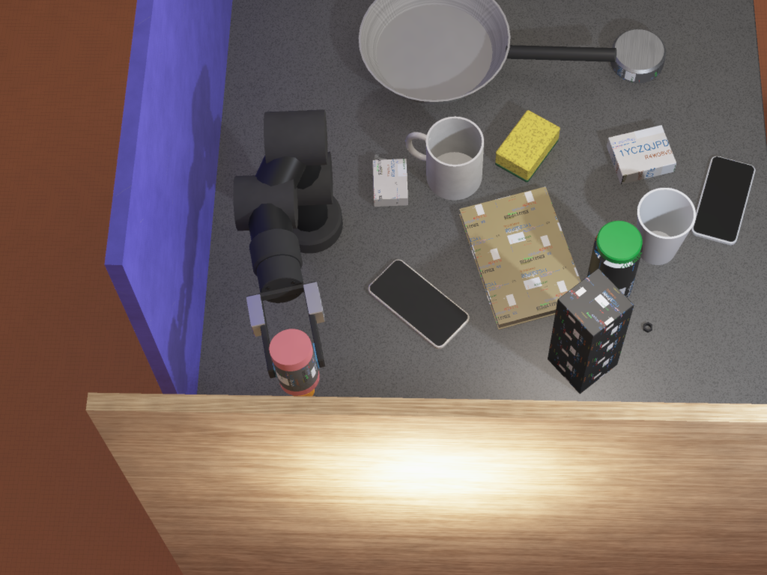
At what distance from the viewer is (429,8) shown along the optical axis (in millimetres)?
2450

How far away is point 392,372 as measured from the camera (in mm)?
2181

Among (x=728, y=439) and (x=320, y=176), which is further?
(x=320, y=176)

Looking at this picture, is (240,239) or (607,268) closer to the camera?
(607,268)

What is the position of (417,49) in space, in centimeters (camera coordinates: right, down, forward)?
(5.5, -38.4, 241.6)

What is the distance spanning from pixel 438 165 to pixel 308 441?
683 millimetres

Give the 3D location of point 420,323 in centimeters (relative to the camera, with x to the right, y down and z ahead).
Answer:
(5.4, 5.2, 220.4)

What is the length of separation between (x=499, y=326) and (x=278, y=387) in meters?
0.34

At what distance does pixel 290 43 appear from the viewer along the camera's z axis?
2.43m

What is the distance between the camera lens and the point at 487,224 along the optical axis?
7.413 feet

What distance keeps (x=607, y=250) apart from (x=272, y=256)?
471 mm

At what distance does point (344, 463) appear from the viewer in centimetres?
172.0

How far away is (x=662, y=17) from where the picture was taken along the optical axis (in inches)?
95.75

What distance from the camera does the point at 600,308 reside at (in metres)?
1.99

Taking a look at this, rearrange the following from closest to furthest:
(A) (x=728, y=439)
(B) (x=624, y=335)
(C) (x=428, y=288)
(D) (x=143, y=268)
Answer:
(A) (x=728, y=439) < (D) (x=143, y=268) < (B) (x=624, y=335) < (C) (x=428, y=288)

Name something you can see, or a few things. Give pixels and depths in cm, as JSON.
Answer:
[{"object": "box", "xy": [390, 183], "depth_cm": 228.9}, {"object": "bottle", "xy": [294, 362], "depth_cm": 185.1}]

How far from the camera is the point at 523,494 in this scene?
180.5 cm

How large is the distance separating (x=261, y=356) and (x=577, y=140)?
600 mm
